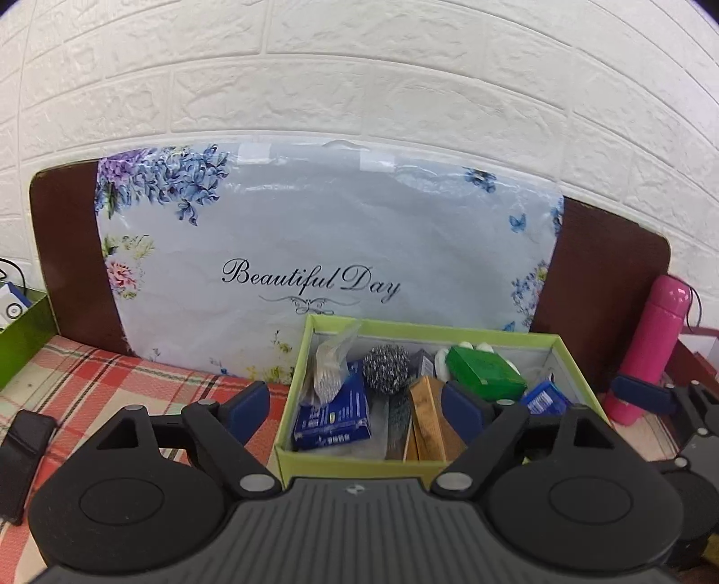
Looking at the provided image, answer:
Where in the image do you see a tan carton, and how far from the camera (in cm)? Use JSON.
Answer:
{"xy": [432, 418], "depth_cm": 24.0}

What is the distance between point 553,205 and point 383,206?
16.9 centimetres

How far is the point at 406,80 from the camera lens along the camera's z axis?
0.248 metres

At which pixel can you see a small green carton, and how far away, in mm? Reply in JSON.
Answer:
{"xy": [485, 371], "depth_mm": 272}

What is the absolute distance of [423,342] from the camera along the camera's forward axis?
338 mm

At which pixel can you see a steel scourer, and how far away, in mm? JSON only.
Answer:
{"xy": [387, 371], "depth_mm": 287}

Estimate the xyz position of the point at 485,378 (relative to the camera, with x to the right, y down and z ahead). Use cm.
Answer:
(10.9, 6.2, 26.1)

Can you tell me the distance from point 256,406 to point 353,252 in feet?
0.681

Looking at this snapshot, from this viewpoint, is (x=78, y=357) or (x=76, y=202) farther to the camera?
(x=78, y=357)

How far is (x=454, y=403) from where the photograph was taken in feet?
0.402

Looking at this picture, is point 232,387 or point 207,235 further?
point 232,387

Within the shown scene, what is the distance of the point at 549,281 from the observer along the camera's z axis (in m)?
0.314

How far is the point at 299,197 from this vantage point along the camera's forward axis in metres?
0.280

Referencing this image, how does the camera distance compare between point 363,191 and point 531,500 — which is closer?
point 531,500

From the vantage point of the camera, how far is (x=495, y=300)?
32.4 centimetres

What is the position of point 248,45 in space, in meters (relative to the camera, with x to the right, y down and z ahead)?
(-0.099, -0.240, 0.230)

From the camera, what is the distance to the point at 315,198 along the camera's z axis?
28.1cm

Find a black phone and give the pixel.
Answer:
(23, 449)

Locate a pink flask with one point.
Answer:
(652, 351)

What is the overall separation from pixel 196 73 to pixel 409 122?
0.214m

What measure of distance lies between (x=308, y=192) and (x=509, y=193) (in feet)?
0.599

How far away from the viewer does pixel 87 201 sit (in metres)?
0.276

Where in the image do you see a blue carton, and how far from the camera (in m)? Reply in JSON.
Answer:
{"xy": [335, 416], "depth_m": 0.250}
